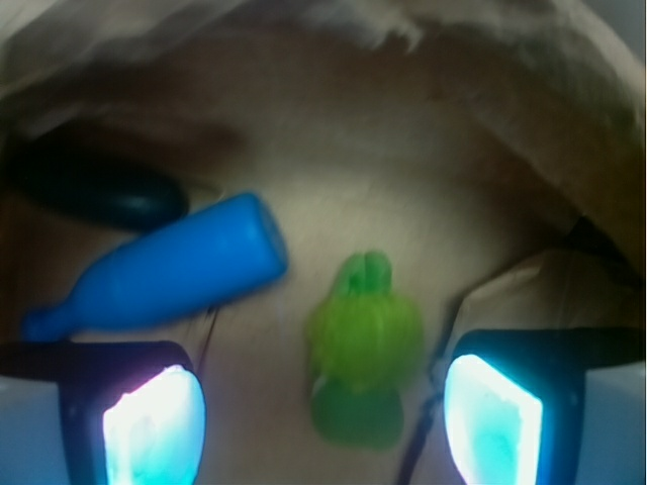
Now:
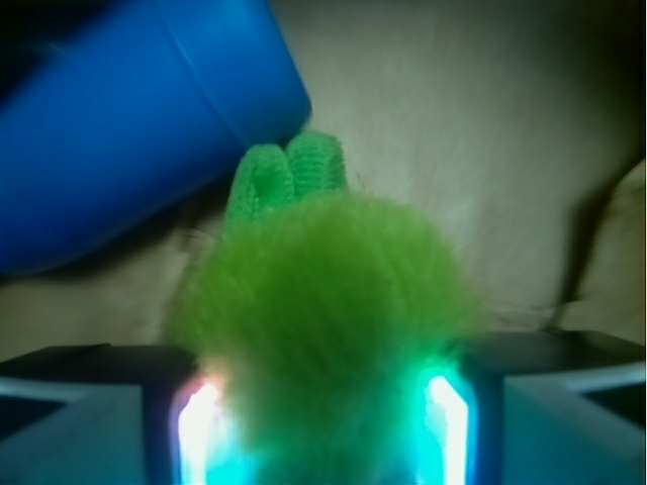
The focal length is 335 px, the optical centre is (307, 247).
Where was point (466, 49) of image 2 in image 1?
[389, 190]
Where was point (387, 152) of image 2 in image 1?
[334, 256]
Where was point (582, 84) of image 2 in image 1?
[469, 214]
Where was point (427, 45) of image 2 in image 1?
[363, 188]
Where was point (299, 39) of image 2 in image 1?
[281, 182]
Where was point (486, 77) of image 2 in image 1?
[401, 209]
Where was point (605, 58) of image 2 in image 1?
[489, 195]
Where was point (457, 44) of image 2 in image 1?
[383, 188]
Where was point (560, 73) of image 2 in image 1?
[453, 206]
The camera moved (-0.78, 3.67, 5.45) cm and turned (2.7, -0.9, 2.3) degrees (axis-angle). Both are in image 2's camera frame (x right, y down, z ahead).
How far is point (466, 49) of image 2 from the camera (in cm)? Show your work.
Same point in image 1: (389, 190)
Lens distortion: too large to triangulate
Estimated depth ≈ 8.9 cm
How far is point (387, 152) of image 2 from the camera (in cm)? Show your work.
Same point in image 1: (334, 256)
Lens distortion: small
With the camera's turn undone = (334, 256) rotated by (-2.7, 0.9, -2.3) degrees = (340, 271)
Shift in y = 271 − 152 = 119 px
Pixels from centre = 271 − 247 = 24 px
Depth = (focal length × move down − pixels from centre × move ahead) / shift = (335 × 3.67 − 24 × 5.45) / 119 = (1229.45 − 130.8) / 119 = 1098.65 / 119 = 9.2 cm
